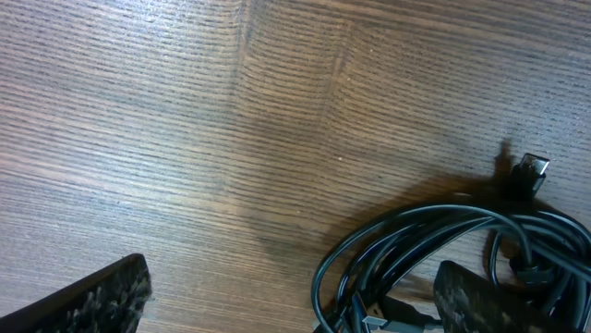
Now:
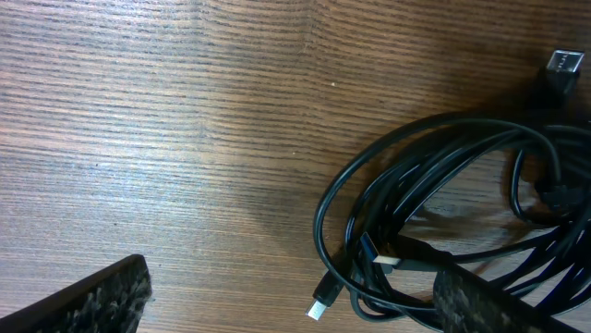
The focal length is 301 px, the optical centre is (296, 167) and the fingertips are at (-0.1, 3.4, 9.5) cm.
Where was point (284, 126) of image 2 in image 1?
[293, 188]
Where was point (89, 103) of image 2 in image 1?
[124, 149]
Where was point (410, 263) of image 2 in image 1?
[396, 324]
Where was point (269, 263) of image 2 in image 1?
[262, 308]
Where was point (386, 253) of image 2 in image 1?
[375, 314]
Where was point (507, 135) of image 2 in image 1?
[486, 219]
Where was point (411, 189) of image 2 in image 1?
[401, 255]
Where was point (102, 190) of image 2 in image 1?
[118, 225]
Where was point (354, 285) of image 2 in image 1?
out of view
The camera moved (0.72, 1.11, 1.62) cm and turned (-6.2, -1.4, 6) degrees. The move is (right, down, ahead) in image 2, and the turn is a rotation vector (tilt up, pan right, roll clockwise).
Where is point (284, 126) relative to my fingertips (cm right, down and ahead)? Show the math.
In image 1: (293, 188)
Lens distortion: small
Without the rotation = (293, 188) rotated by (6.2, 1.4, -6) degrees = (301, 155)
Parallax in y = 155 - 126 = 29 px
Pixels from centre = 155 - 167 = -12 px
Depth = (focal length * move down - pixels from centre * move ahead) / parallax = (301 * 1.11 - (-12) * 1.62) / 29 = (334.11 - (-19.44)) / 29 = 353.55 / 29 = 12.2 cm
Right of the camera = (x - centre x) * depth / focal length = (284 - 296) * 12.2 / 301 = -0.5 cm
Down from the camera = (y - centre y) * depth / focal length = (126 - 167) * 12.2 / 301 = -1.7 cm
Offset = (right, down, depth) - fingertips = (-0.5, -1.7, 12.2) - (-0.1, 3.4, 9.5) = (-0.4, -5.1, 2.7) cm
Between the fingers? no
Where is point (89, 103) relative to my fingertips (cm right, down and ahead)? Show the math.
In image 1: (124, 149)
Lens distortion: small
Without the rotation = (124, 149) rotated by (6.2, 1.4, -6) degrees = (129, 134)
Parallax in x = 129 - 89 = 40 px
Pixels from centre = 129 - 296 = -167 px
Depth = (focal length * move right - pixels from centre * move ahead) / parallax = (301 * 0.72 - (-167) * 1.62) / 40 = (216.72 - (-270.54)) / 40 = 487.26 / 40 = 12.2 cm
Right of the camera = (x - centre x) * depth / focal length = (89 - 296) * 12.2 / 301 = -8.4 cm
Down from the camera = (y - centre y) * depth / focal length = (103 - 167) * 12.2 / 301 = -2.6 cm
Offset = (right, down, depth) - fingertips = (-8.4, -2.6, 12.2) - (-0.1, 3.4, 9.5) = (-8.3, -6.0, 2.7) cm
Between the fingers? no
